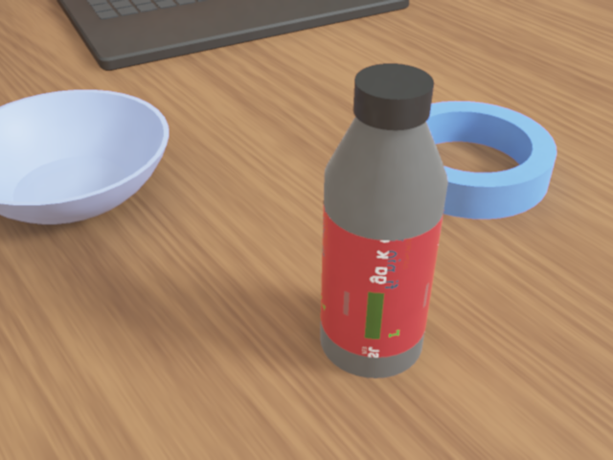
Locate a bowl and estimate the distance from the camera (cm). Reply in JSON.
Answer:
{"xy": [57, 155], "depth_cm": 47.9}

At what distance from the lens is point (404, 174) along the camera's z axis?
274 millimetres

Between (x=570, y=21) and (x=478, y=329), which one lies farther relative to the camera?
(x=570, y=21)

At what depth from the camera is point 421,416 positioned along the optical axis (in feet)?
1.056

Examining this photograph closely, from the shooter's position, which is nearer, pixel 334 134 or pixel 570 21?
pixel 334 134

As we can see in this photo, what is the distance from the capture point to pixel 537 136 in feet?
1.528

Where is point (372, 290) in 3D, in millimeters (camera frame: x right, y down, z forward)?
(28, 26, 304)

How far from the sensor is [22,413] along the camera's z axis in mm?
321

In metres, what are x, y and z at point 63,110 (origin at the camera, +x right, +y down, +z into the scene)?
(-0.166, -0.082, 0.483)

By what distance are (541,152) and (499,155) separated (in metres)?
0.044

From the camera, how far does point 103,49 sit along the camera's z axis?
0.599 metres

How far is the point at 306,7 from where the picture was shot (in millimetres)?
673

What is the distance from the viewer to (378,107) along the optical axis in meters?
0.262

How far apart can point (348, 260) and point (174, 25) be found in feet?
1.364

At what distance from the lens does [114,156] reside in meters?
0.478

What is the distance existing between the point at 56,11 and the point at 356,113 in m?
0.527

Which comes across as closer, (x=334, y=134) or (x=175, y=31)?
(x=334, y=134)

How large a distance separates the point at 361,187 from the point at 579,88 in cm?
36.4

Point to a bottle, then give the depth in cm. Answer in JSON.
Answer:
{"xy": [381, 225], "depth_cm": 28.1}
